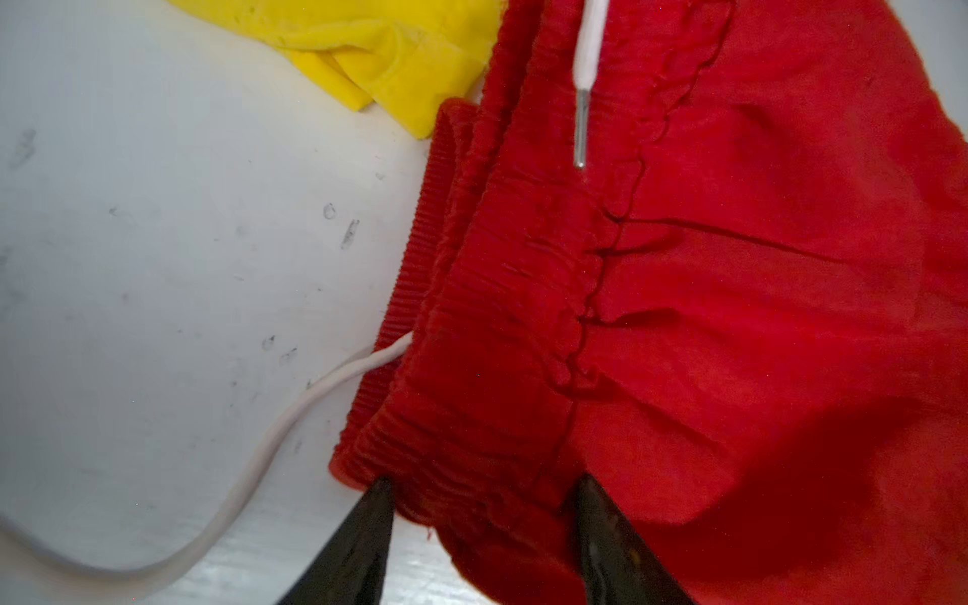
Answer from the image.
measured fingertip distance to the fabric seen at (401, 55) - 12.9 centimetres.
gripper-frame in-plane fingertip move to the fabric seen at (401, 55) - 2.5 centimetres to the left, 10.3 centimetres up.
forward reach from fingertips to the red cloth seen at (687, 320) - 3.8 centimetres.
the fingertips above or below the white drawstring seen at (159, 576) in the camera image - Above.
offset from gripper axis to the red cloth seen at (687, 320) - 7.2 centimetres to the right, 2.8 centimetres up.
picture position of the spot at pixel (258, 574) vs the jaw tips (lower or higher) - Lower.
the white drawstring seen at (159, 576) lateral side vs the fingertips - Left.
